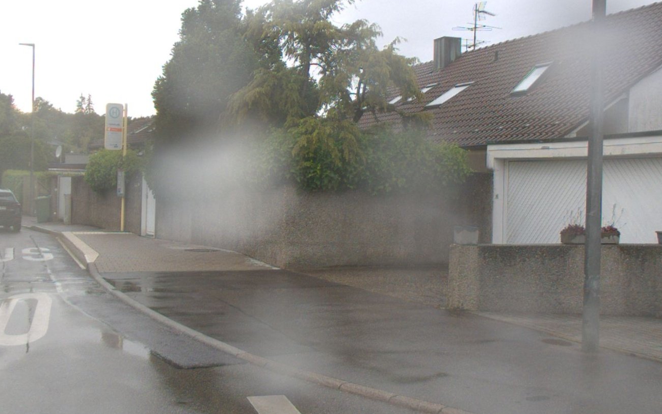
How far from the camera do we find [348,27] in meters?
16.5

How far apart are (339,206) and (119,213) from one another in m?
12.1

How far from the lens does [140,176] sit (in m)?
23.6

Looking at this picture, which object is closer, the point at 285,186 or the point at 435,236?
the point at 285,186

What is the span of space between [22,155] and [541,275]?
44.3 m

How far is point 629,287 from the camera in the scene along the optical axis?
11349 mm

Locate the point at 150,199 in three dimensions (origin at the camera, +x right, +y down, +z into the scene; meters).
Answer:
(-5.07, -0.21, 22.92)

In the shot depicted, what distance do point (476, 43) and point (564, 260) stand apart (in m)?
22.1

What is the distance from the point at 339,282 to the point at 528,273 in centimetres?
347

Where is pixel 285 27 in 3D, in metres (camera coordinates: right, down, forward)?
(-0.83, -3.12, 14.94)

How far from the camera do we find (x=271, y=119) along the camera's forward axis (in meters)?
16.7

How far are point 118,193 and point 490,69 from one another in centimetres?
1249

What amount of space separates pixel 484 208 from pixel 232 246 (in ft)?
17.3

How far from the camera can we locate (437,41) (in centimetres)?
3159

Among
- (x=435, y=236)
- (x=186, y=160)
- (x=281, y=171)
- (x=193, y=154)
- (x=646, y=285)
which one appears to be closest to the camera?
(x=646, y=285)

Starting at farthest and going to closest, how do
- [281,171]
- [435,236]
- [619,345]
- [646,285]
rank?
1. [435,236]
2. [281,171]
3. [646,285]
4. [619,345]

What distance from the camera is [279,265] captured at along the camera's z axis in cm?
1534

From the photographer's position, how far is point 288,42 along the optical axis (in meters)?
15.5

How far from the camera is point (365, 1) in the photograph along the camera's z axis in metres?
16.1

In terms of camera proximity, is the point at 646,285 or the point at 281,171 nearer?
the point at 646,285

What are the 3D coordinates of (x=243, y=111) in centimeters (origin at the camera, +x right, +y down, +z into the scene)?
(-165, -171, 1536)

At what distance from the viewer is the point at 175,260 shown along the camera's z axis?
1547 cm

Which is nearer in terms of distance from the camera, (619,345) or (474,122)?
(619,345)
